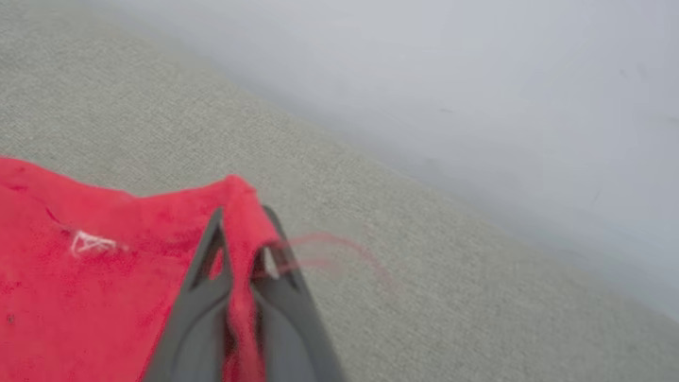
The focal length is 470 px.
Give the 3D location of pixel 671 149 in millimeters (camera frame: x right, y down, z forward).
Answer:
(275, -35, 446)

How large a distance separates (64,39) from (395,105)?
0.344m

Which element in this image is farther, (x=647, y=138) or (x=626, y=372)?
(x=647, y=138)

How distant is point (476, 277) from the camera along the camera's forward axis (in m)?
0.355

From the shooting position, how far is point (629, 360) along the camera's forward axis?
1.167 ft

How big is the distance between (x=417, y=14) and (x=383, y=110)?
0.364 ft

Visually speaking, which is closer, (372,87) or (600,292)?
(600,292)

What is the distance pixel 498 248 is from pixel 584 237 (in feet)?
0.647

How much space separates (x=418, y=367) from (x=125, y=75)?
12.85 inches

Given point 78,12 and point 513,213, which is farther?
point 513,213

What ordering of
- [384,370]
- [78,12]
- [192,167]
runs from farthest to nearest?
[78,12]
[192,167]
[384,370]

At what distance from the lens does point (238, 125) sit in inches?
15.08

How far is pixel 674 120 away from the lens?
43.2 centimetres

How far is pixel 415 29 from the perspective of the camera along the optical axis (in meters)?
0.462

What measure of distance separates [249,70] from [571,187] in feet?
1.213

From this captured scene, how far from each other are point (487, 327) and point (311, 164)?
170 mm

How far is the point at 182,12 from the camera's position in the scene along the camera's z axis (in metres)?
0.552

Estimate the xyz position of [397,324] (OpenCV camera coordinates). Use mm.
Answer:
(35, 84, 306)

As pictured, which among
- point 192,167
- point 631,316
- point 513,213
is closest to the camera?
point 192,167

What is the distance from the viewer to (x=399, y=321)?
0.308 meters

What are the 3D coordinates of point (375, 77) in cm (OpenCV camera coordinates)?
(3.5, -12.2, 50.9)

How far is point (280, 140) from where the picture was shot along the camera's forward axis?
38.7 centimetres

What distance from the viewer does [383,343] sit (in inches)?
11.56
